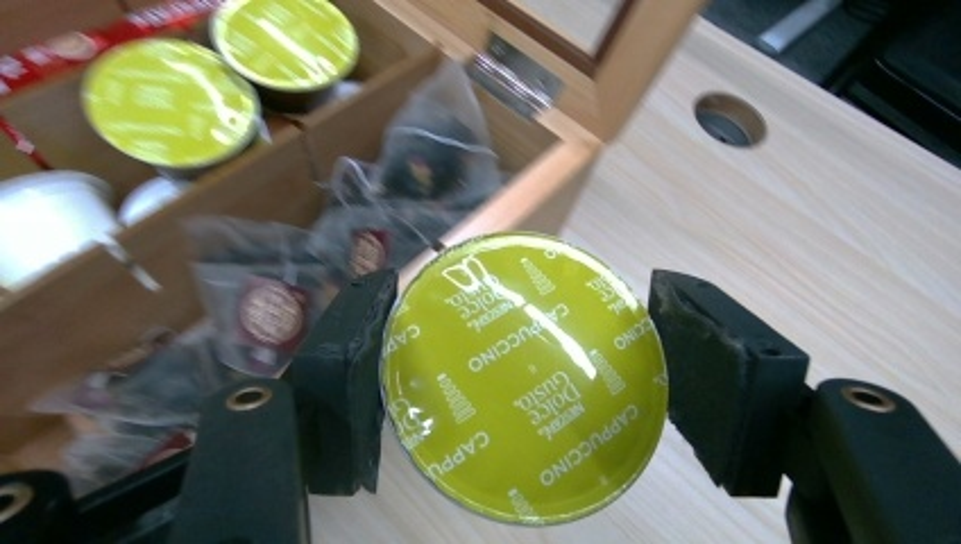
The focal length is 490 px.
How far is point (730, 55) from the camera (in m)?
0.354
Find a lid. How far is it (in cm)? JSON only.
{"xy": [524, 370], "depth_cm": 7.5}
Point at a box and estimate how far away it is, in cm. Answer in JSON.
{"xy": [75, 320], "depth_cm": 15.1}
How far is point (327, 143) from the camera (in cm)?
18.6
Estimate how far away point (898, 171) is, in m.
0.317
